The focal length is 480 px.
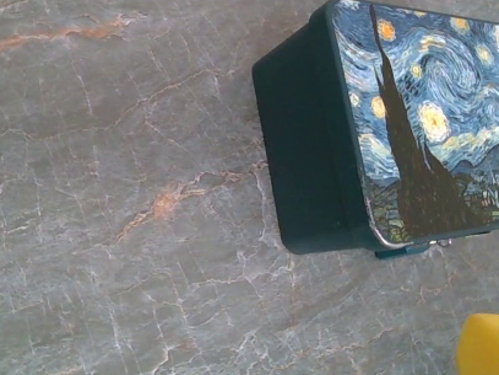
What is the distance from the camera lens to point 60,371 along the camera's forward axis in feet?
0.689

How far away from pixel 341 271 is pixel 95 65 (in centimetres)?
18.9

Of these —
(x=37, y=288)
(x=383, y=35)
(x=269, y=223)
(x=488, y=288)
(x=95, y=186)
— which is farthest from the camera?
(x=488, y=288)

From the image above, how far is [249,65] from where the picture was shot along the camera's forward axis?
0.987 feet

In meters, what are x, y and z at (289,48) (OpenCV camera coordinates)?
(0.022, -0.077, 0.265)

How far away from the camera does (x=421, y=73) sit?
10.47 inches

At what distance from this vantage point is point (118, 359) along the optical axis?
22.5 centimetres

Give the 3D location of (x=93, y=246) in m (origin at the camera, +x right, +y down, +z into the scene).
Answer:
(-0.075, 0.028, 0.228)

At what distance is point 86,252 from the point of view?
22.6cm

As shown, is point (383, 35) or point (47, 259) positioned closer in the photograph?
point (47, 259)

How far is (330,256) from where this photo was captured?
0.998 feet

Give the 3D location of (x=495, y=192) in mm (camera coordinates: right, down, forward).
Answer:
(135, 2, 278)

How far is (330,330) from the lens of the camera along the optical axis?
0.293m

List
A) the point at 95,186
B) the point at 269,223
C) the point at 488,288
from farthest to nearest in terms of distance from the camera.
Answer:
the point at 488,288
the point at 269,223
the point at 95,186

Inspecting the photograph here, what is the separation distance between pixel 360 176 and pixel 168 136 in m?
0.103

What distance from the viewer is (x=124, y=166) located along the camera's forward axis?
0.244 metres

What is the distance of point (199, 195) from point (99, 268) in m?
0.066

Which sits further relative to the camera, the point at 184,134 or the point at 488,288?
the point at 488,288

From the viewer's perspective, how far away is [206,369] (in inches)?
9.71

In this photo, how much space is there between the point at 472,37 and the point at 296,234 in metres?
0.163

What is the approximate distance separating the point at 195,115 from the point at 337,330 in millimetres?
151

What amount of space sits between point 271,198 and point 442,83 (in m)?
0.115
